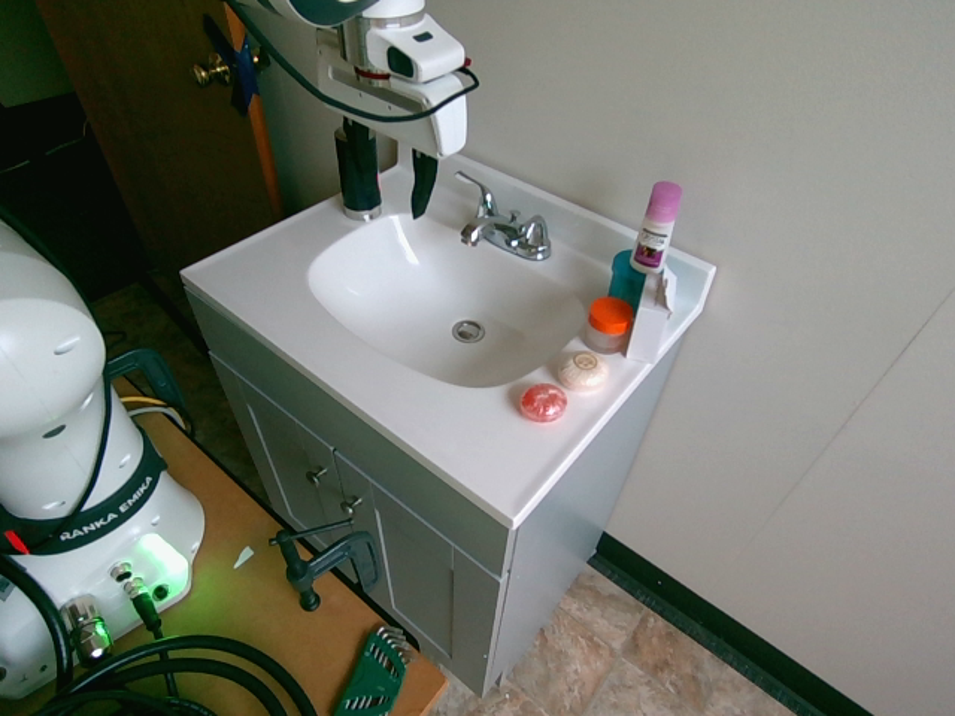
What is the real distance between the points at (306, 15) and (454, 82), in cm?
14.9
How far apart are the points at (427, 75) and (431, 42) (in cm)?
3.4
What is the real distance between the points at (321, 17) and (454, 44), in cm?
13.5
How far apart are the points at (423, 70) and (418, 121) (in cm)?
6.2
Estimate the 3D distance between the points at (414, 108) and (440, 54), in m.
0.062
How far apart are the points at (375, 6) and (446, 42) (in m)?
0.070
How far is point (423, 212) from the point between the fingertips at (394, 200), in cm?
4.8
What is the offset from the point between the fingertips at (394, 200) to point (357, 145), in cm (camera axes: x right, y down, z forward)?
-3.9, -5.6, -3.0
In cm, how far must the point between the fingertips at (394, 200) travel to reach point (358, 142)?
7.7
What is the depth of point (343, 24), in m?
0.547
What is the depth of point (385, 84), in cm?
59.4
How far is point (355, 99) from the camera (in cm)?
63.2
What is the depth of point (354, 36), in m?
0.548
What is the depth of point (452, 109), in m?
0.570
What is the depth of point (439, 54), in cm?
53.9
